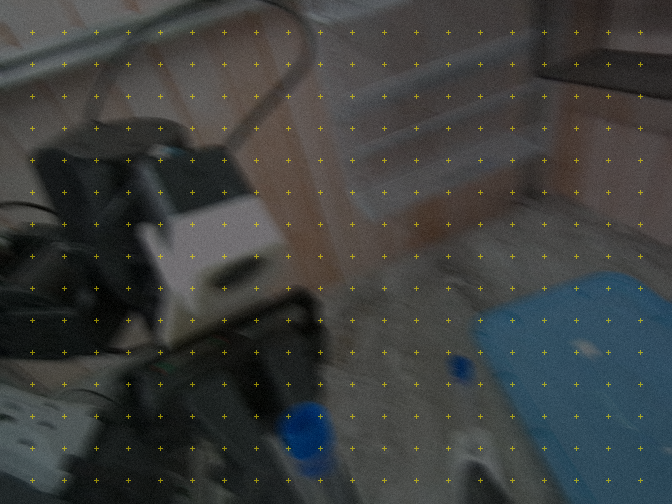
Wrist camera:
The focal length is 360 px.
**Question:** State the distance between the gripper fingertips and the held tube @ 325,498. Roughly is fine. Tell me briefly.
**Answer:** Something like 4 centimeters.

